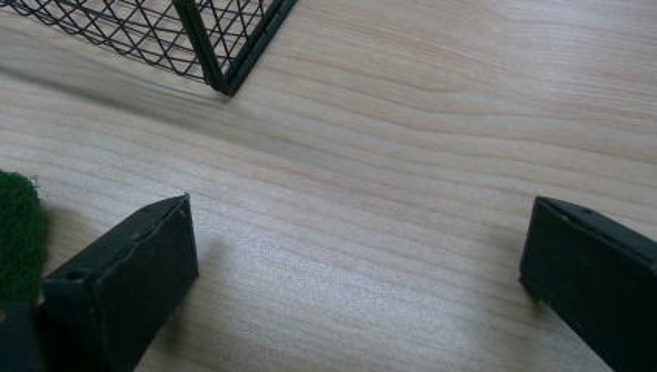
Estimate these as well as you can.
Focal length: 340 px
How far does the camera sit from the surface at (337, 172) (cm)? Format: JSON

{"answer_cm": 11.0}

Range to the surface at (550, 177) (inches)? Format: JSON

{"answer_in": 4.3}

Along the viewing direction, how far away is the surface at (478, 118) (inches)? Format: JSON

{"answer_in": 4.7}

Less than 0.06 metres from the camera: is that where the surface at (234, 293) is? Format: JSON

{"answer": false}

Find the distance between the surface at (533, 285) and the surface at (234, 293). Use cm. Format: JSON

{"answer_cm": 7.9}

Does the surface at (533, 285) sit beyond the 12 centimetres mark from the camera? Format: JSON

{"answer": false}

